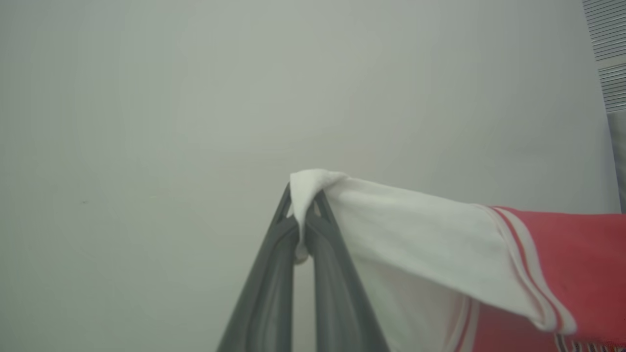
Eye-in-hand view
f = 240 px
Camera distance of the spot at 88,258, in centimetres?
The depth is 47.5 centimetres.

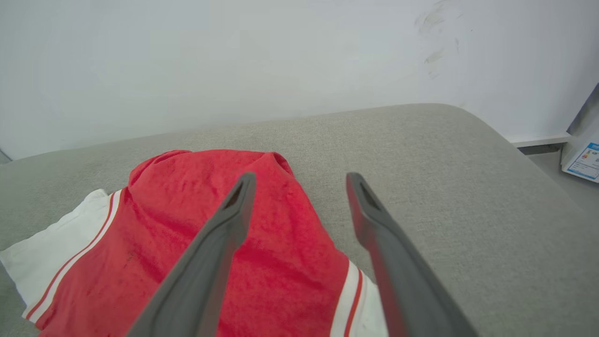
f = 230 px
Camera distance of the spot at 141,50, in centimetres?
The depth is 52.6 centimetres.

